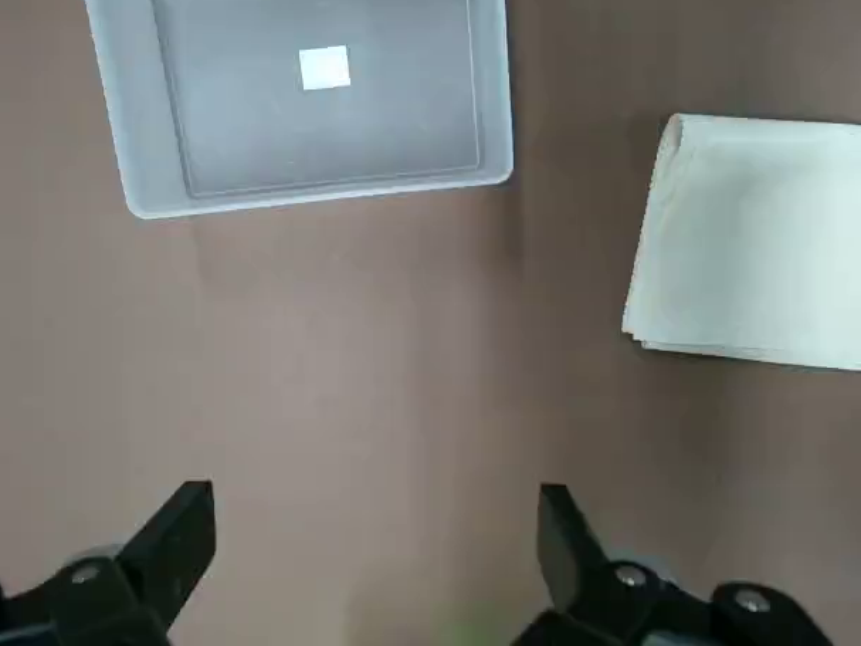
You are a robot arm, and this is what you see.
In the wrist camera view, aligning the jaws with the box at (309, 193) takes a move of nine centimetres left and eleven centimetres up.
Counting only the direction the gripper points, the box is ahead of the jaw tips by thirty-four centimetres.
